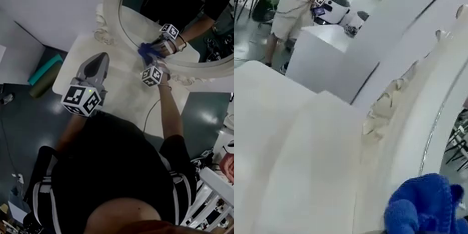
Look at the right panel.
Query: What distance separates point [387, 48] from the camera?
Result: 1077 mm
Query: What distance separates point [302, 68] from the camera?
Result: 1309 mm
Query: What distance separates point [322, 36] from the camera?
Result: 1204 mm
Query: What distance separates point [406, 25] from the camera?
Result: 972 mm
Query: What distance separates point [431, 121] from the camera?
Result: 160 mm
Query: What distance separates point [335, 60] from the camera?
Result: 1202 mm
